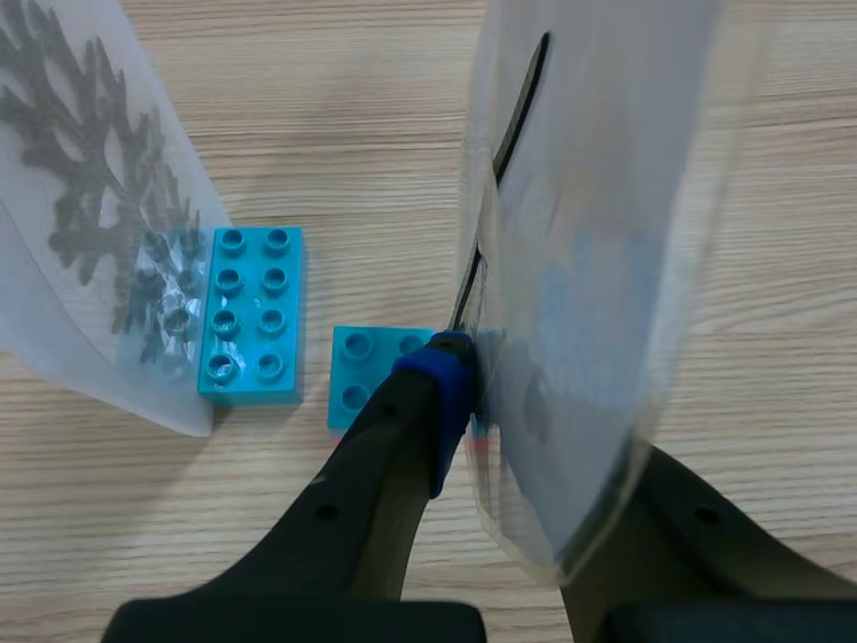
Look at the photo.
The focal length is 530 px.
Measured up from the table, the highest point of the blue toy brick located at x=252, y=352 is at 3 centimeters.
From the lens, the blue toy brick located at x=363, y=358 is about 18 centimeters away.
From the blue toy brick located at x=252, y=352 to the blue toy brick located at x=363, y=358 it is 4 centimeters.
